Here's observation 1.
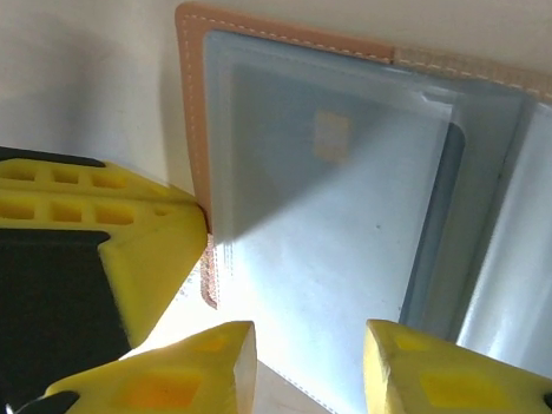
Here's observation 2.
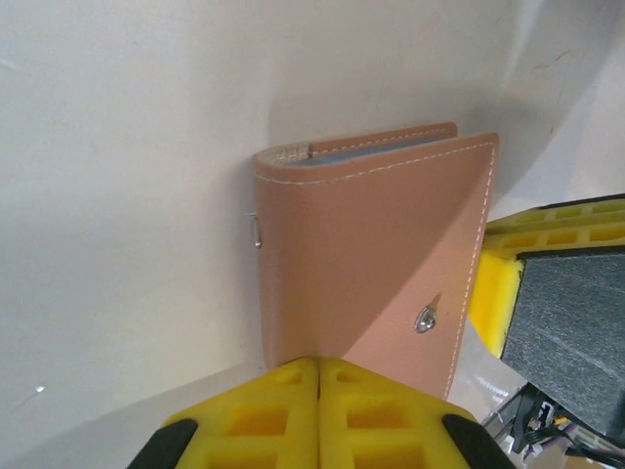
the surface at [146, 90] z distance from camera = 6.5 cm
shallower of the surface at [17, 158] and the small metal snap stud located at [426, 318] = the surface at [17, 158]
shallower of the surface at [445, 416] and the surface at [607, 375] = the surface at [445, 416]
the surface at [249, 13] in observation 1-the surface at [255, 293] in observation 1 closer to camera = the surface at [249, 13] in observation 1
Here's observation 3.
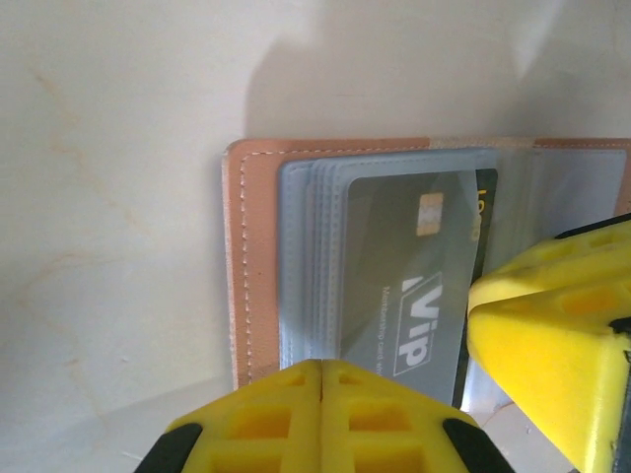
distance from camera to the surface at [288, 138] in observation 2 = 8.7 cm
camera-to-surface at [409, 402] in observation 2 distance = 6.8 cm
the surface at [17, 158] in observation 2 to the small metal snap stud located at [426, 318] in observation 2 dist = 10.8 cm
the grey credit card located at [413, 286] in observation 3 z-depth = 10.3 cm
